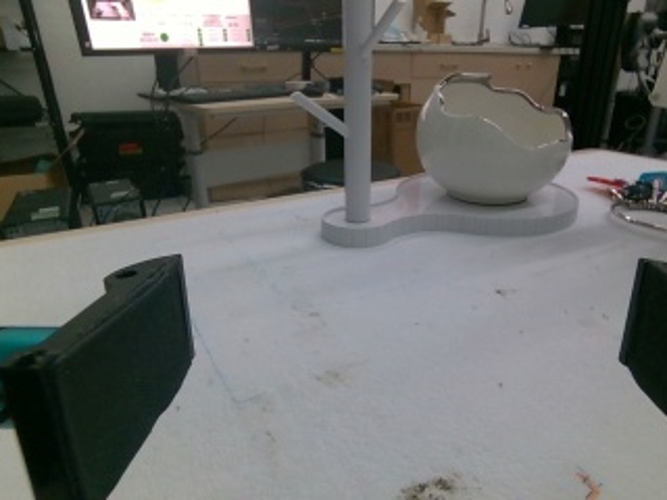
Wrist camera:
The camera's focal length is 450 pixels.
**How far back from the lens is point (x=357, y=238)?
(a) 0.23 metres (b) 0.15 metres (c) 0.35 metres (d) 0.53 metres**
c

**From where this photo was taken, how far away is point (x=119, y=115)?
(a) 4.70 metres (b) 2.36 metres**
b

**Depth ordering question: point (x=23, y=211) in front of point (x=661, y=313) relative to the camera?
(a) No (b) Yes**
a

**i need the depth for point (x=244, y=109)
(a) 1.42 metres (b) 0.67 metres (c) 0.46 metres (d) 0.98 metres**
a

